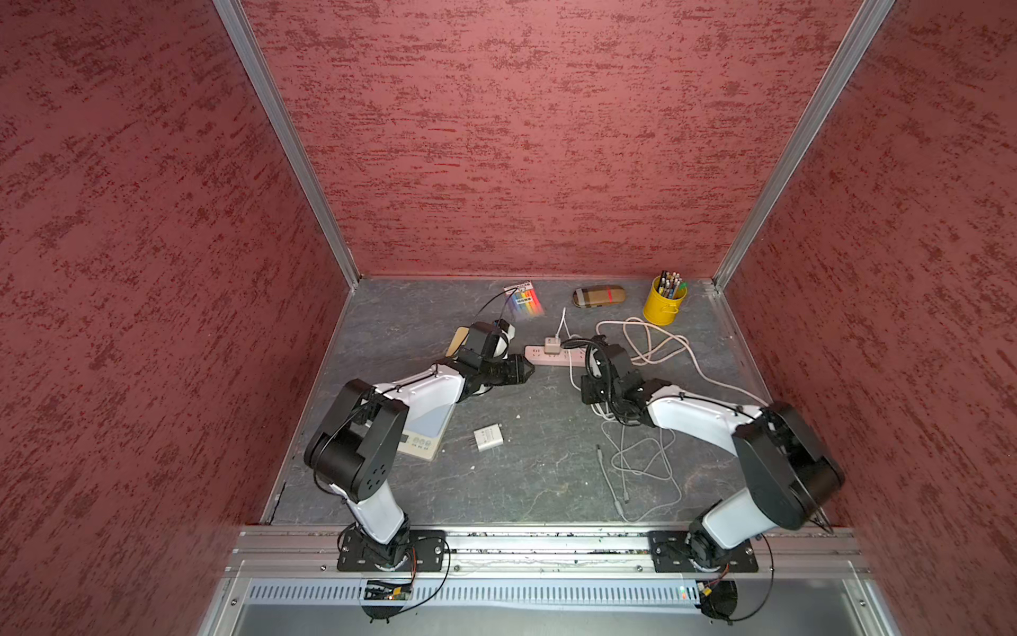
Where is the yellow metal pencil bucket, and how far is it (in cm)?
(659, 309), 107.0 cm
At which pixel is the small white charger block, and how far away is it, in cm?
(489, 436), 88.2 cm
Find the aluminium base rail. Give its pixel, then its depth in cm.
(282, 581), 99.6 cm
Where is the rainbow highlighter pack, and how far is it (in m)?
(525, 305), 1.155 m
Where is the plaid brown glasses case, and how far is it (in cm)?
(582, 297), 114.8 cm
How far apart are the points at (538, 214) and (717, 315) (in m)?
0.625
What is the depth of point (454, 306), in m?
1.162
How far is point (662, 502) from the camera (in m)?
0.820
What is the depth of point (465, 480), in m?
0.844
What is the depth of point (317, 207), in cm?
103.1
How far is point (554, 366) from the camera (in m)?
1.026
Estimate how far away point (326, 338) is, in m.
1.112
